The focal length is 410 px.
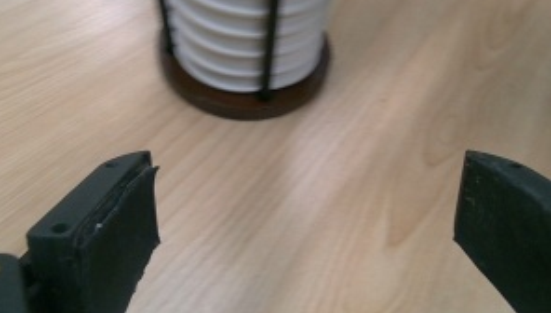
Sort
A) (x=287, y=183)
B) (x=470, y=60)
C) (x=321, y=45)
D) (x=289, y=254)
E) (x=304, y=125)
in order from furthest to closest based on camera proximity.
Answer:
(x=470, y=60) → (x=321, y=45) → (x=304, y=125) → (x=287, y=183) → (x=289, y=254)

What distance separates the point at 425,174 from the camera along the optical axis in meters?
0.221

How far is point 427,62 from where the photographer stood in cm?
27.3

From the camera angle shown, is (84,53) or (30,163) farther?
(84,53)

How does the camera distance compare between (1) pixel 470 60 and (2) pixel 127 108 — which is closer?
(2) pixel 127 108

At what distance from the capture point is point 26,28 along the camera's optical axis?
0.248 meters

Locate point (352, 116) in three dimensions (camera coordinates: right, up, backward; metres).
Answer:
(0.045, 0.024, -0.239)

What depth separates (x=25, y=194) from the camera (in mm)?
187

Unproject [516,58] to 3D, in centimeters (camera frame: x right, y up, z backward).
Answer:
(16.9, 6.9, -28.6)

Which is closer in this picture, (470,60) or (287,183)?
(287,183)

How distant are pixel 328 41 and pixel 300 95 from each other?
0.051 m

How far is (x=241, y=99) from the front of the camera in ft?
0.726

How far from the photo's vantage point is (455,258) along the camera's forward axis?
195 mm

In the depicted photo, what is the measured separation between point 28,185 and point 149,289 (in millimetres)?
80

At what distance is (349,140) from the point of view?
0.228 m

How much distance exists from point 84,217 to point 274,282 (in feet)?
0.405

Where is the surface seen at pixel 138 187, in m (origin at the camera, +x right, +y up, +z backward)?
(-0.029, -0.007, -0.086)

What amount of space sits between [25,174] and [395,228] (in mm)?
183

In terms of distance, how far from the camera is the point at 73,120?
0.214 metres

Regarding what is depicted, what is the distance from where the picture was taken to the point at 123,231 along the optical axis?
78 mm

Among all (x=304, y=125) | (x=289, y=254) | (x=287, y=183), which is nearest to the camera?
(x=289, y=254)

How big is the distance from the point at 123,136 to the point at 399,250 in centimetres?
15.1
